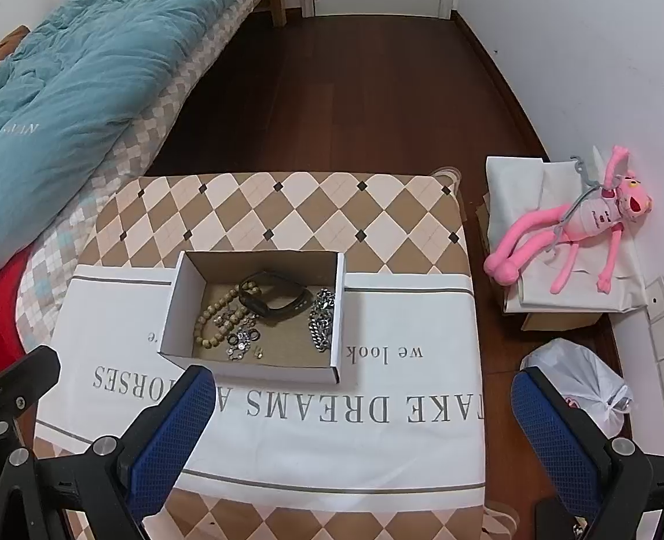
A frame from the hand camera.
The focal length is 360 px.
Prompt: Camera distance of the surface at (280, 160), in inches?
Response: 45.8

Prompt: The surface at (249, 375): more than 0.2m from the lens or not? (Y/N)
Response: Y

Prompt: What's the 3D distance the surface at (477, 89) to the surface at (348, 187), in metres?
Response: 1.260

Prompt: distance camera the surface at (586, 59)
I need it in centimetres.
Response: 67.0

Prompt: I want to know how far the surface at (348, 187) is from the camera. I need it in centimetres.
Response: 49.3

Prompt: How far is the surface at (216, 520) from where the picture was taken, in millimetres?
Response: 294

